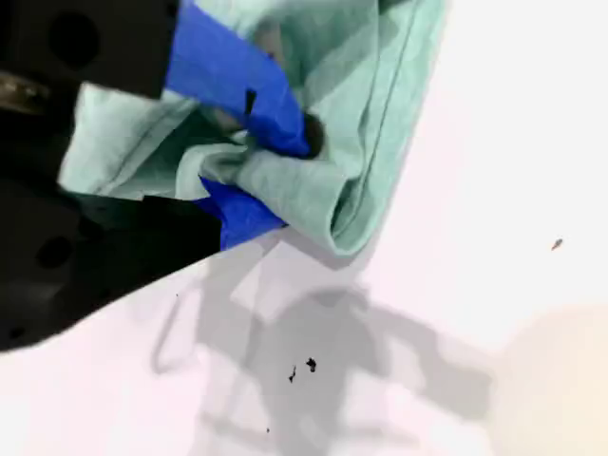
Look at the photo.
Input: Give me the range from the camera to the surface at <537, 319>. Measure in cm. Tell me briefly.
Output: The camera sees the surface at <537, 319> at a depth of 6.6 centimeters.
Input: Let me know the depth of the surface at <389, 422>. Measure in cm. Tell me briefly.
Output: The camera sees the surface at <389, 422> at a depth of 7.9 centimeters.
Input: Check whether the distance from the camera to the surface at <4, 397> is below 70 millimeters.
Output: no
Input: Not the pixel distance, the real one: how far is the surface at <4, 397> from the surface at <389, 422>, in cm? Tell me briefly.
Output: Going straight from the surface at <4, 397> to the surface at <389, 422> covers 17.1 centimeters.
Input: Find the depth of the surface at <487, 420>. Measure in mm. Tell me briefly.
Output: The surface at <487, 420> lies at roughly 70 millimeters from the camera.
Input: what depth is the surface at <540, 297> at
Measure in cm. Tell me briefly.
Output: The depth of the surface at <540, 297> is 6.6 centimeters.
